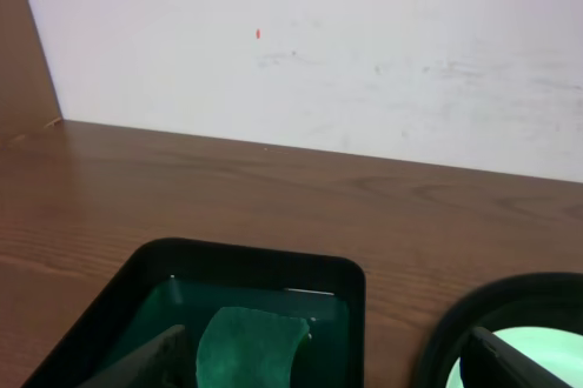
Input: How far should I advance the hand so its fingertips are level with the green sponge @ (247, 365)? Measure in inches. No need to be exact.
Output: 4 in
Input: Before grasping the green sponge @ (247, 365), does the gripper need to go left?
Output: yes
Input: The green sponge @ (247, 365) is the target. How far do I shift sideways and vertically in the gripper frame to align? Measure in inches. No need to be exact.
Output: left 2 in, then down 5 in
